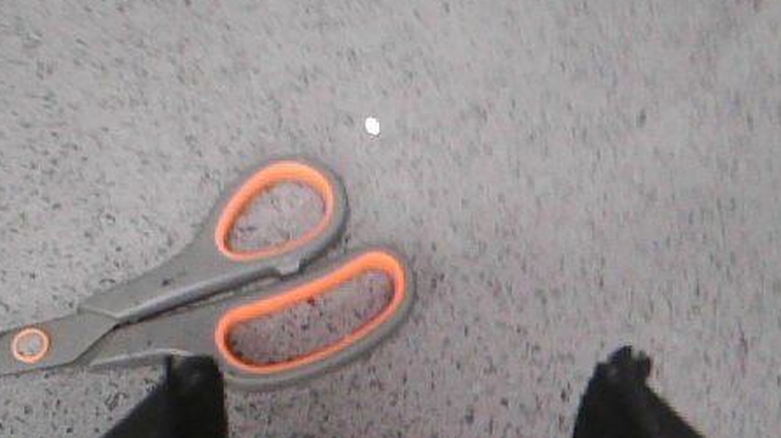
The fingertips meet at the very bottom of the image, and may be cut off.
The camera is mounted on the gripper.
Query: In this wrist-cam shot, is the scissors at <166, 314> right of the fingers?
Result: No
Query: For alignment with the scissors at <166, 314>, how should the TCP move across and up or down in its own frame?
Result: The gripper should go 7.6 cm left and 6.7 cm down.
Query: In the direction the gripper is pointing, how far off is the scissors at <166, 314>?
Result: Estimated 14.7 cm.
